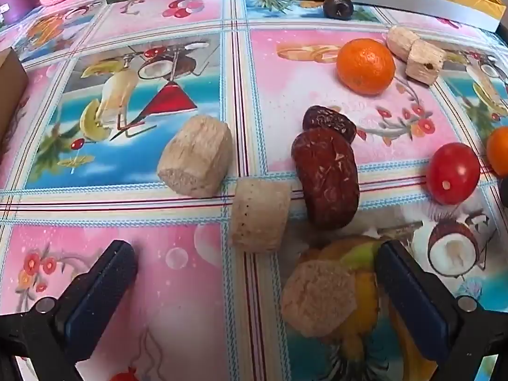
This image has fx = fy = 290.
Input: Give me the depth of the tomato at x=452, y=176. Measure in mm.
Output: 108
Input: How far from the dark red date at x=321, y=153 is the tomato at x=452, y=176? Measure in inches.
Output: 2.5
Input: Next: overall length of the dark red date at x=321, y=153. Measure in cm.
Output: 4.4
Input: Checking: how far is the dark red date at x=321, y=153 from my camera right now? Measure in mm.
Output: 114
